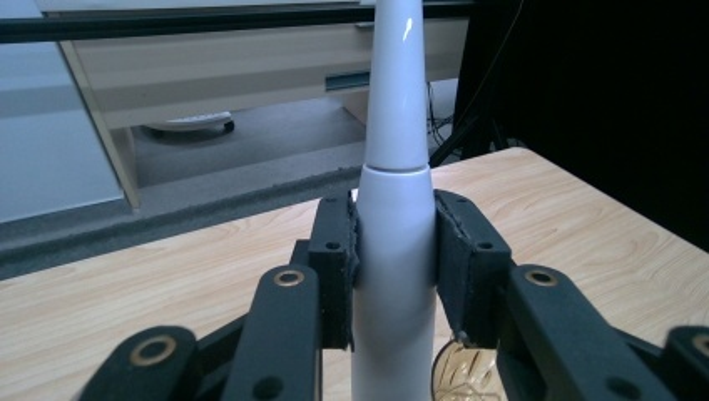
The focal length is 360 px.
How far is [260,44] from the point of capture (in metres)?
1.21

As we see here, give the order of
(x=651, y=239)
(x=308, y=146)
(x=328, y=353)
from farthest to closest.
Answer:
(x=308, y=146) > (x=651, y=239) > (x=328, y=353)

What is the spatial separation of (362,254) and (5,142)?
1376mm

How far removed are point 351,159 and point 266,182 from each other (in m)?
0.40

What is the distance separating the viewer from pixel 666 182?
0.96 meters

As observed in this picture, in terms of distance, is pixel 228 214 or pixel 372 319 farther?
pixel 228 214

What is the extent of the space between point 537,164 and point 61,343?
0.64m

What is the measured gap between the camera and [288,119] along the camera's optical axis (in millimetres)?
1909

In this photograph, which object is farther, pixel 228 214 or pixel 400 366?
pixel 228 214

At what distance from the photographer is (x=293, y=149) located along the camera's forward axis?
1672 mm

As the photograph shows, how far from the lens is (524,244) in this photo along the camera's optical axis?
43.5 centimetres

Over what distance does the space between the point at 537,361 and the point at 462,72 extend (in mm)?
1552

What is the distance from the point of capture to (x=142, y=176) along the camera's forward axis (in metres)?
1.45

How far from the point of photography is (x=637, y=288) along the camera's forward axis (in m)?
0.39

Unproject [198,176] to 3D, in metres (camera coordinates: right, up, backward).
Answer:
(-0.636, 0.100, -1.469)

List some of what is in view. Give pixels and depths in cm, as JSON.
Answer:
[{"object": "toothbrush", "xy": [393, 251], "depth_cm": 9.5}]

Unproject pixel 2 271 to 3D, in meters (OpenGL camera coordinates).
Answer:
(-1.030, -0.207, -1.056)

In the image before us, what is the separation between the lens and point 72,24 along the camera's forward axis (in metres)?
0.73
